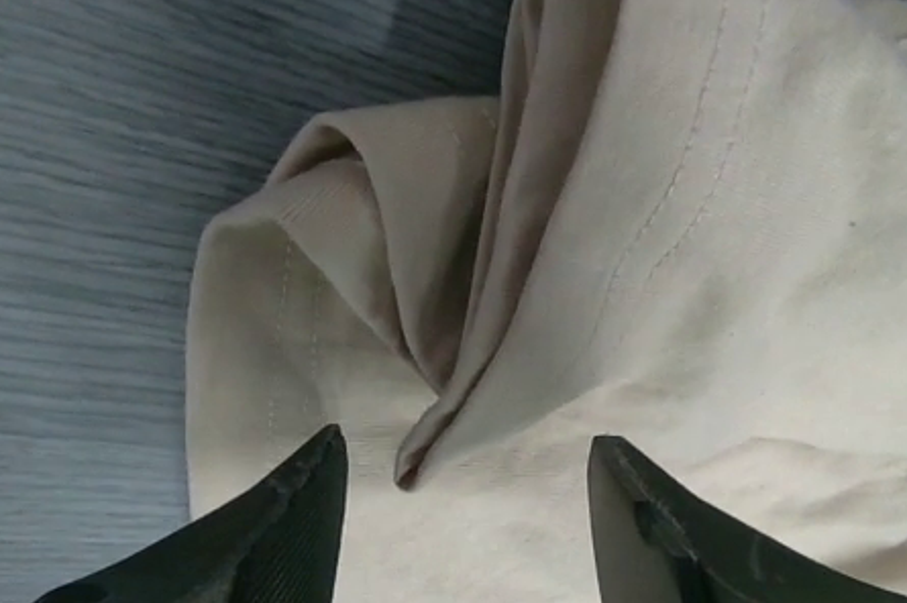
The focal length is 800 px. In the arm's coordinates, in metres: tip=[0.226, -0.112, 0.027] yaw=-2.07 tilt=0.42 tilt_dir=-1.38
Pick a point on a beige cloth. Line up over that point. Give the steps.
Beige cloth: at (795, 233)
Going straight down, the gripper lands at: (447, 396)
Gap right in the image ≈ 0.053 m
Gap up in the image ≈ 0.041 m
Image right, in the arm's axes = (cos(yaw), sin(yaw)) = (cos(-2.07), sin(-2.07)) = (-0.479, -0.878)
Image up, in the arm's axes = (-sin(yaw), cos(yaw)) = (0.878, -0.479)
Move = gap right · image right + gap up · image up = 0.053 · (-0.479, -0.878) + 0.041 · (0.878, -0.479) = (0.011, -0.066) m
New position = tip + move = (0.226, -0.112) + (0.011, -0.066) = (0.237, -0.178) m
Distance to move = √(0.011² + (-0.066)²) = 0.067 m
Already lined up (within 0.02 m)? 0.067 ≥ 0.02, so no
